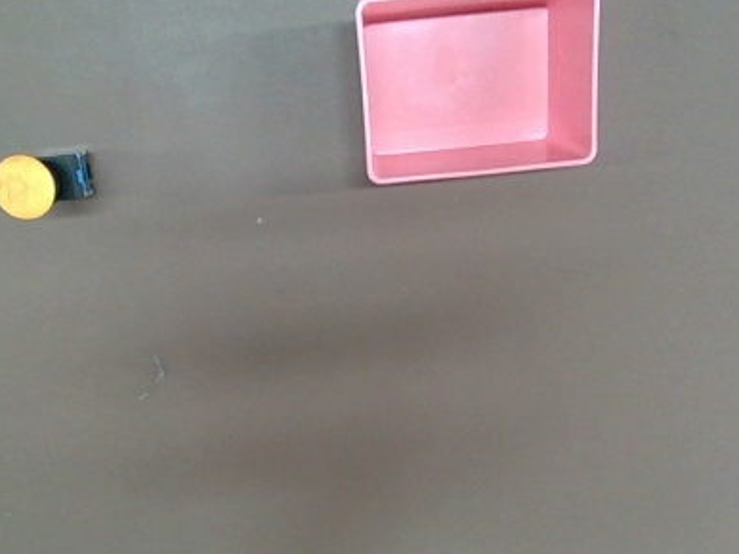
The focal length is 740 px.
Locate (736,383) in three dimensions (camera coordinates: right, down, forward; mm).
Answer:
(296, 87, 611)

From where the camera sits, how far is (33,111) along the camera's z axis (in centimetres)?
50.4

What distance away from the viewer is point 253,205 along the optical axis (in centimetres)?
53.6

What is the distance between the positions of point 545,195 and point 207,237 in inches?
9.82

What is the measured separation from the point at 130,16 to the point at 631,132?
0.358m

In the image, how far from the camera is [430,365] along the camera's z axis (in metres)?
0.582

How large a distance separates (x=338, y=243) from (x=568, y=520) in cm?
31.4

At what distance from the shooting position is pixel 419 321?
1.874 feet

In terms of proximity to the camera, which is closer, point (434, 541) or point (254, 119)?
point (254, 119)

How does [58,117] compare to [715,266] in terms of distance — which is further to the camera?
[715,266]

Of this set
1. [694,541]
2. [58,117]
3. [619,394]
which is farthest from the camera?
[694,541]

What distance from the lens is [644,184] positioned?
0.561 m

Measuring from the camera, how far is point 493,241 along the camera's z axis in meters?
0.561

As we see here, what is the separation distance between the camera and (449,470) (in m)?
0.608

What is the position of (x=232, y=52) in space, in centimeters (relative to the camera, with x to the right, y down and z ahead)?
(-9.4, -15.2, 50.8)

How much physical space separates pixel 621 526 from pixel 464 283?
0.265m

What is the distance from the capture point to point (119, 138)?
51.5 cm

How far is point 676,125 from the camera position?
1.810 ft

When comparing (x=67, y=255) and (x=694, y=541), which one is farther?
(x=694, y=541)

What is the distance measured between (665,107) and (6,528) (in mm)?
610

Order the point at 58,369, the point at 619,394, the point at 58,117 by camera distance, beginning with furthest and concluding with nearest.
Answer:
the point at 619,394 > the point at 58,369 > the point at 58,117

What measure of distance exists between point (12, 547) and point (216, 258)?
309mm

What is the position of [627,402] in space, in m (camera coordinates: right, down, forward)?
(0.208, 0.102, 0.606)
